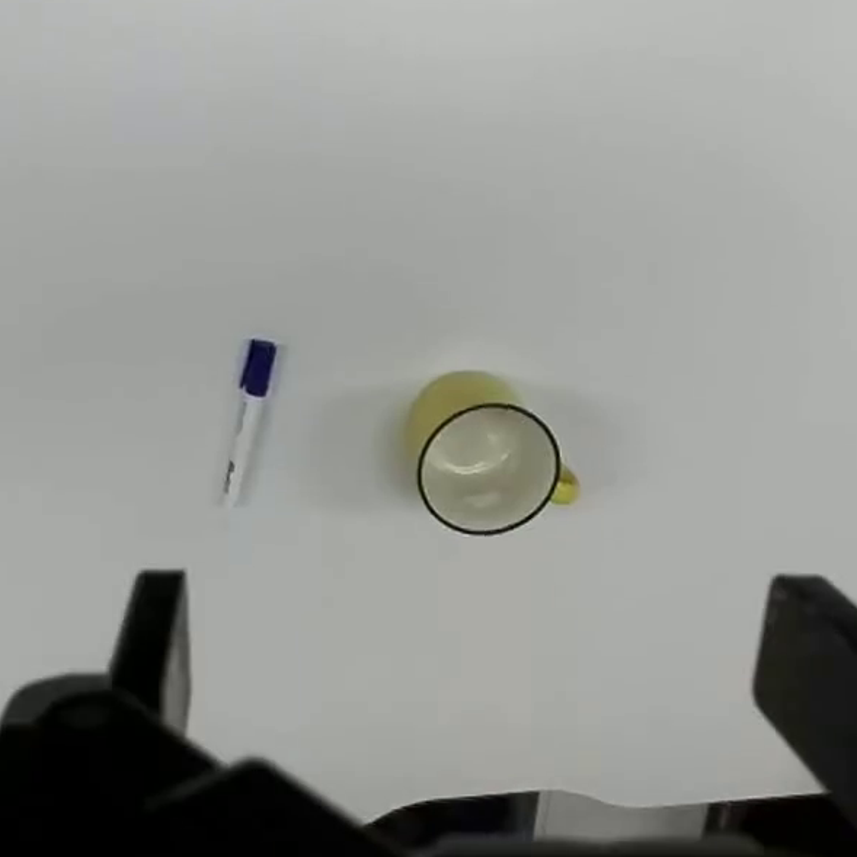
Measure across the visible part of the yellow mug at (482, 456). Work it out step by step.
Physical span ~ 11.7 cm
Opposite edges: (442, 376), (517, 526)
Span in the image = sqrt((517 - 442)**2 + (526 - 376)**2) = 168 px
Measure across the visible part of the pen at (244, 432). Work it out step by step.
Physical span ~ 13.1 cm
Opposite edges: (229, 507), (263, 340)
Span in the image = sqrt((263 - 229)**2 + (507 - 340)**2) = 170 px
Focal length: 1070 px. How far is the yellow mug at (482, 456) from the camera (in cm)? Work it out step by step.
Distance from the camera = focal length * physical span / span in the image = 1070 * 11.7 / 168 = 74.5 cm
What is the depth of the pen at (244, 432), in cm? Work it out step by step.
Distance from the camera = focal length * physical span / span in the image = 1070 * 13.1 / 170 = 82.5 cm
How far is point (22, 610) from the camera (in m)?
0.856
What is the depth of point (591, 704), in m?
0.914
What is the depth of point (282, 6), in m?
0.665
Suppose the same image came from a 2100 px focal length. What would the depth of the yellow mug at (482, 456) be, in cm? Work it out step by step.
Distance from the camera = focal length * physical span / span in the image = 2100 * 11.7 / 168 = 146.2 cm
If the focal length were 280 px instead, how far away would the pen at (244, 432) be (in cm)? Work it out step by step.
Distance from the camera = focal length * physical span / span in the image = 280 * 13.1 / 170 = 21.6 cm
